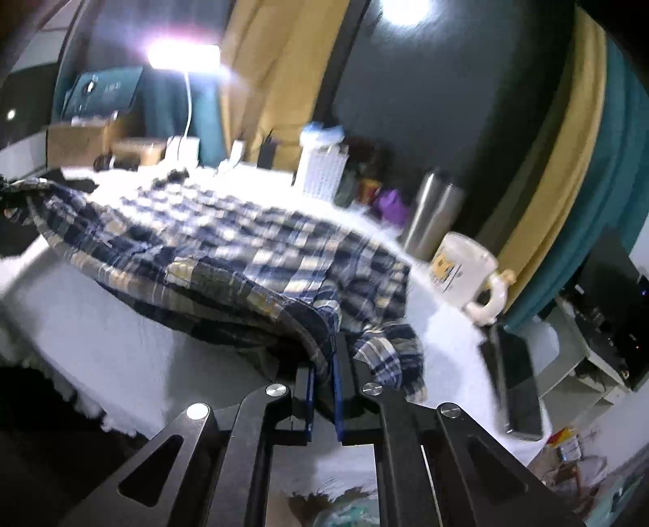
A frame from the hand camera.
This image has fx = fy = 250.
Q1. Along the viewing direction, how far away is the steel tumbler located at (434, 215) in mm? No need to be exact. Format: JSON
A1. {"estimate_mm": 387}

Q2. What's the distance to the white basket located at (325, 170) from the camera position in mm? No need to be exact. Format: JSON
A2. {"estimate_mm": 512}

Q3. What's the as-the-crow-flies distance from the steel tumbler located at (434, 215) to the white basket located at (325, 170) in mm? No need to be exact. Format: JSON
A3. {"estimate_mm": 257}

Q4. i need the depth for the white mug located at (467, 276)
(Unit: mm) No need to be exact. Format: JSON
A4. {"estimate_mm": 313}

Q5. Give the depth of point (438, 304) relative to the camera. (Unit: mm) No need to be exact. Format: JSON
A5. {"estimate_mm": 332}

Q6. What is the depth value of point (175, 98) in mm? No need to be exact. Format: JSON
A6. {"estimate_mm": 447}

